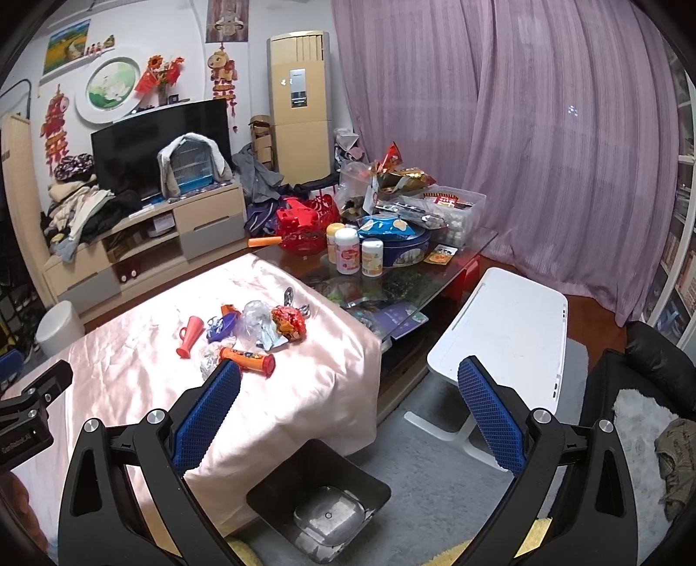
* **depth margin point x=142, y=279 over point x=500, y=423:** 128.7cm
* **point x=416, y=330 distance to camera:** 72.5cm
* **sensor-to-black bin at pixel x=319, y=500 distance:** 49.8cm
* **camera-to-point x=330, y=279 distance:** 66.4cm
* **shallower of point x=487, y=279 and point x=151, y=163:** point x=487, y=279
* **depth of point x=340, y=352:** 44.0cm
